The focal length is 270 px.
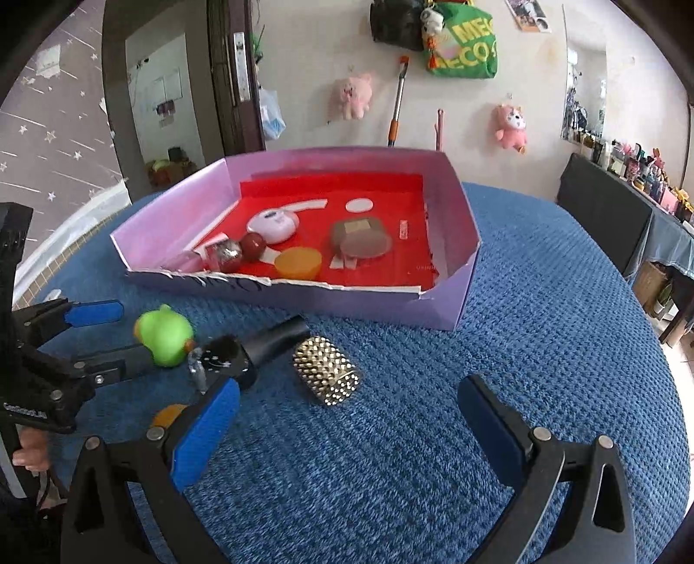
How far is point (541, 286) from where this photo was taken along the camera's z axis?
0.192 meters

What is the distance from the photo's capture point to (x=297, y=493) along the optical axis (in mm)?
100

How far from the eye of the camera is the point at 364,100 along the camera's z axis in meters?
0.932

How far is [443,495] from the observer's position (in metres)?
0.094

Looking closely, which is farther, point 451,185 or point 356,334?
point 451,185

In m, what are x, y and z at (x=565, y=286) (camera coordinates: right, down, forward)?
(0.208, -0.013, 0.190)

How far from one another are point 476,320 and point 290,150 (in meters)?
0.302

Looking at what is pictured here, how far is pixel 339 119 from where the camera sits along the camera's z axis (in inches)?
42.65

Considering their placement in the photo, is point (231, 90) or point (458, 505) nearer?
point (458, 505)

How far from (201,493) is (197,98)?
69.81 inches

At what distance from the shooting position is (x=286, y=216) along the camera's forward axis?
24.8 cm

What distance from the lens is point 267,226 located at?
240 mm

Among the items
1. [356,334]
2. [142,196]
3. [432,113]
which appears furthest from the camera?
[142,196]

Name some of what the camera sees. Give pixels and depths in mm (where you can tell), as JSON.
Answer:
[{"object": "purple cardboard tray", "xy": [456, 243]}, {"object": "orange disc", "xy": [298, 263], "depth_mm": 199}, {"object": "gold studded cylinder", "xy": [326, 376], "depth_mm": 125}, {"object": "brown compact", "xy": [360, 239], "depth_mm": 214}, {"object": "white round case", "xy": [272, 226], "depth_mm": 240}]

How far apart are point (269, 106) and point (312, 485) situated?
1.063 meters

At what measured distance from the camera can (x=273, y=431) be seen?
0.408ft

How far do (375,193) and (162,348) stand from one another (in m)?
0.287

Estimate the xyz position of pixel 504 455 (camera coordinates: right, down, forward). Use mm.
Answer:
(50, 49, 63)
